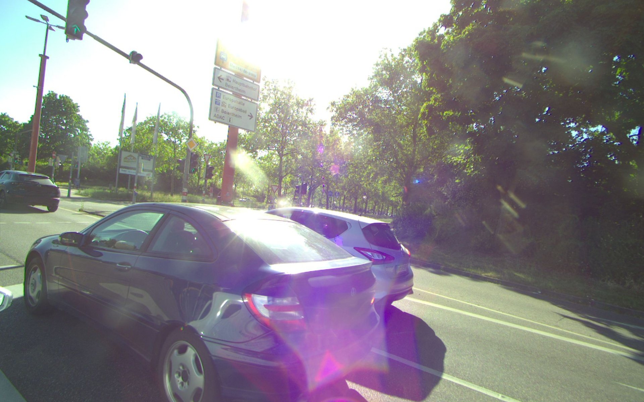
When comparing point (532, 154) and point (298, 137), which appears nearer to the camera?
point (532, 154)

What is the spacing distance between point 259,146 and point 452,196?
23.9m

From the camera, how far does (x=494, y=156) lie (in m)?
12.2

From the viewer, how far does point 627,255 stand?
10263 millimetres

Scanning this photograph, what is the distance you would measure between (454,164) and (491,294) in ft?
23.5

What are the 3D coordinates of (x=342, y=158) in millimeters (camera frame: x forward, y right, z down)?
(30269, 1733, -4549)

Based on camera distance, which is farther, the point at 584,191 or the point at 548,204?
the point at 548,204

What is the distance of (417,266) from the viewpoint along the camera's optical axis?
16.5 feet

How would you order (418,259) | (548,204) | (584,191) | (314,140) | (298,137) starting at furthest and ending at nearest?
(298,137) → (314,140) → (548,204) → (584,191) → (418,259)

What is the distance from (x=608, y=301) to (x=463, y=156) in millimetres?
9348

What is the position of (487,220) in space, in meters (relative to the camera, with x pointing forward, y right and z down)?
(15.40, 7.65, 0.46)

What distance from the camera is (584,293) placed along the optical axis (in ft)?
29.4

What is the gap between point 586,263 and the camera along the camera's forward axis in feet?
35.5

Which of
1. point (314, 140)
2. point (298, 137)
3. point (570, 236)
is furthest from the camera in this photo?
point (298, 137)

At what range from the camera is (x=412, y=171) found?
113ft

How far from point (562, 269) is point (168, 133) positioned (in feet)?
125

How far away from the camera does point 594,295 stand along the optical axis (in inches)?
348

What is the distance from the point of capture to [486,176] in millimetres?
11938

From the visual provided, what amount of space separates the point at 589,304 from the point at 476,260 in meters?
4.32

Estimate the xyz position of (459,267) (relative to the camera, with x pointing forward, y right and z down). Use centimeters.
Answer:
(1132, 464, 191)

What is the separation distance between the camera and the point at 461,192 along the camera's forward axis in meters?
16.8

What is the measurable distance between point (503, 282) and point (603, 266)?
3.34m

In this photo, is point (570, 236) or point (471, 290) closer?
point (471, 290)
